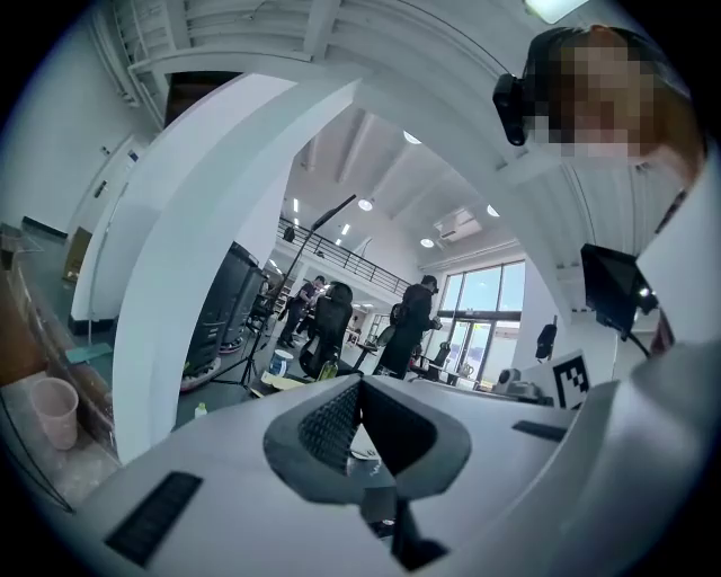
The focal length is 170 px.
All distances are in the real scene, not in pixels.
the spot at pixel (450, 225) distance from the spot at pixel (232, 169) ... 5.89 m.
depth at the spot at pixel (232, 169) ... 0.45 m.
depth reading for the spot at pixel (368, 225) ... 7.29 m.
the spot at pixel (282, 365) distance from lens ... 0.53 m.
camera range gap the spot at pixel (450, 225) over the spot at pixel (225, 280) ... 4.04 m.
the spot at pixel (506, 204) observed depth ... 1.27 m.
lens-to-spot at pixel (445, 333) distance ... 5.95 m.
